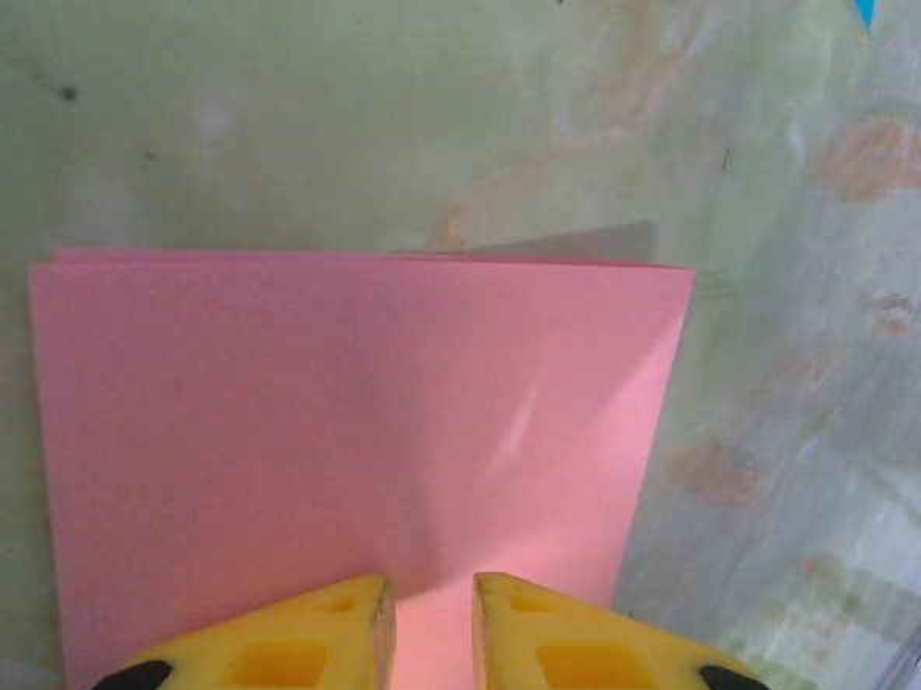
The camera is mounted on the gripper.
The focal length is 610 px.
* **Vertical direction from the gripper axis to the pink paper sheet seen at (269, 431) in wrist view:** Up
* **the pink paper sheet seen at (269, 431) distance from viewpoint:** 71 mm
* **the pink paper sheet seen at (269, 431) side relative to gripper (left/right):** Left
